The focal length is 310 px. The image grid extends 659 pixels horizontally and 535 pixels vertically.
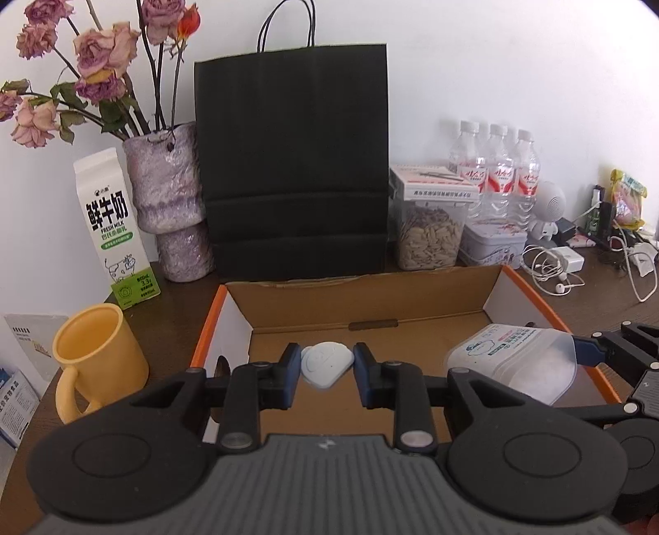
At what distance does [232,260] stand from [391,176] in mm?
263

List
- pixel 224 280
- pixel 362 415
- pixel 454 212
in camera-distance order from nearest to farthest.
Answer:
pixel 362 415
pixel 454 212
pixel 224 280

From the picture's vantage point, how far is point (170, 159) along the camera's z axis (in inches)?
14.00

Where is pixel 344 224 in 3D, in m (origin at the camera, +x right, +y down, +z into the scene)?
(0.022, -0.070, 0.425)

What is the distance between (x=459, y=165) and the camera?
1.500ft

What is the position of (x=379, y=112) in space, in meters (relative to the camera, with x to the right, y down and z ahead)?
(0.063, -0.202, 0.342)

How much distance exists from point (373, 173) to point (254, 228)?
0.180m

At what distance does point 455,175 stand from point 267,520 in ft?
1.432

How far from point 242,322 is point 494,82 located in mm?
566

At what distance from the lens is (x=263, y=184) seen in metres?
0.393

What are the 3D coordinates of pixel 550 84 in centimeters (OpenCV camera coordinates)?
(44.2, -38.0, 40.2)

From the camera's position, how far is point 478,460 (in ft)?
0.159

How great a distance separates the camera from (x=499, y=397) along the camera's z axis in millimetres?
76

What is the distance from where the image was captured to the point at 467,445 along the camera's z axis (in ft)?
0.177

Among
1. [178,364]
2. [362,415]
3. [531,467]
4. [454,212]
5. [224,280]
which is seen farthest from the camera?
[224,280]

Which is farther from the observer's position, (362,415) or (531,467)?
(362,415)

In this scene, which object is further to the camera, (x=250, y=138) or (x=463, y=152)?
(x=463, y=152)

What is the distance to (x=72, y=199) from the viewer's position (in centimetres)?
46.4

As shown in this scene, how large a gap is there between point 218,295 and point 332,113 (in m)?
0.256

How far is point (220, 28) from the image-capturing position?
1.157 feet

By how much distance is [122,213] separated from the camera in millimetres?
351

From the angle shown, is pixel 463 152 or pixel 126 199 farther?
pixel 463 152

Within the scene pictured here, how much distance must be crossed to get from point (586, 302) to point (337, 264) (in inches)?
16.13
